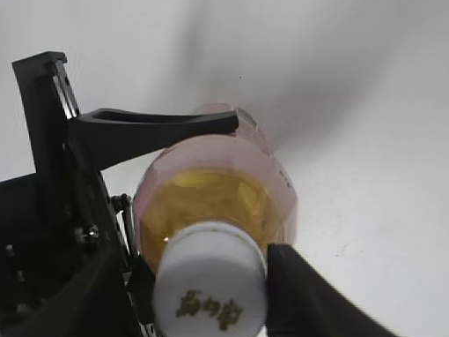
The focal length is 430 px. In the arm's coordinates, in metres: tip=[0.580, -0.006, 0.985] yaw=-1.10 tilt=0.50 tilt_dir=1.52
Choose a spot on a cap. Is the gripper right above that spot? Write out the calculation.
Cap: at (210, 300)
Where the gripper would land: (194, 276)
Error right in the image ≈ 0.010 m
Error up in the image ≈ -0.001 m
Image right, in the arm's axes = (cos(yaw), sin(yaw)) = (cos(-1.10), sin(-1.10)) = (0.454, -0.891)
Image up, in the arm's axes = (-sin(yaw), cos(yaw)) = (0.891, 0.454)
Move = error right × image right + error up × image up = 0.010 × (0.454, -0.891) + (-0.001) × (0.891, 0.454) = (0.004, -0.009) m
New position = tip + move = (0.580, -0.006) + (0.004, -0.009) = (0.584, -0.015) m
Distance to move = √(0.004² + (-0.009)²) = 0.010 m
Lined up (within 0.02 m)? 0.010 < 0.02, so yes
